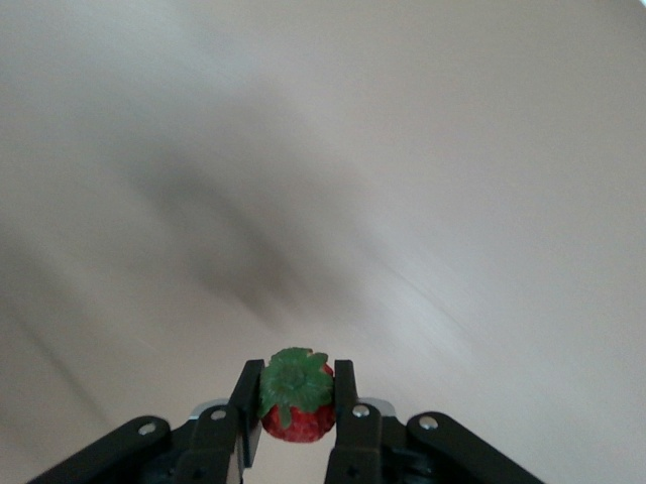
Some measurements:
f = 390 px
Depth comparison between the spot at pixel column 363, row 436 and the spot at pixel column 217, row 45: which is farther?
(A) the spot at pixel column 363, row 436
(B) the spot at pixel column 217, row 45
(B) the spot at pixel column 217, row 45
Roughly how far is the spot at pixel column 598, row 363 from the spot at pixel column 171, row 362 in the actual scene?
(A) 268 millimeters
(B) 1160 millimeters
(C) 558 millimeters
(A) 268 millimeters
Calculate the distance from the spot at pixel column 363, row 436 to the spot at pixel column 25, row 248.
(A) 149 millimeters
(B) 245 millimeters
(B) 245 millimeters
The spot at pixel column 532, row 449 and the spot at pixel column 217, row 45: distance?
(A) 319 millimeters
(B) 179 millimeters
(A) 319 millimeters
How far is the spot at pixel column 25, row 248 from where the picture was taken?
(A) 144 millimeters
(B) 242 millimeters
(B) 242 millimeters
what depth is the spot at pixel column 532, row 449 at
(A) 245 millimeters
(B) 670 millimeters
(C) 405 millimeters
(D) 1107 millimeters
(A) 245 millimeters
What's the camera depth reading for the spot at pixel column 598, row 363?
(A) 243 millimeters
(B) 496 millimeters
(A) 243 millimeters
Estimate the camera's range to the spot at pixel column 449, row 191.
(A) 239 millimeters
(B) 127 millimeters
(A) 239 millimeters
